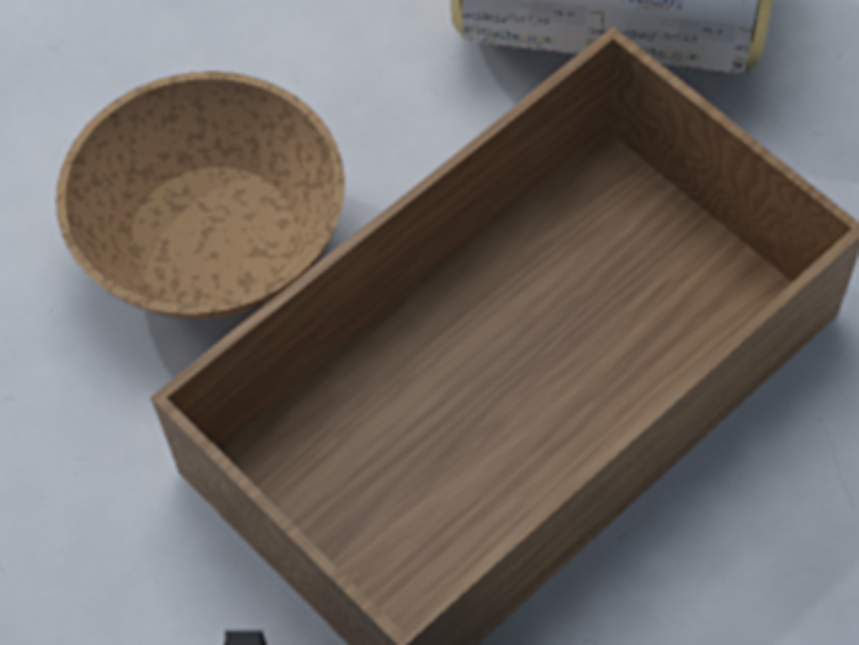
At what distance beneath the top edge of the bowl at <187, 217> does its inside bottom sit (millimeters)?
29

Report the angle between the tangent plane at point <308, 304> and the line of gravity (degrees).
0

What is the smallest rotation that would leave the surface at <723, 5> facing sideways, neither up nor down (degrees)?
26

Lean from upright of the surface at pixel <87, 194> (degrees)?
28

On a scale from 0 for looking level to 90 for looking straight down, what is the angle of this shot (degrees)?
60

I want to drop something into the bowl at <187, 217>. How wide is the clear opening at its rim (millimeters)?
90

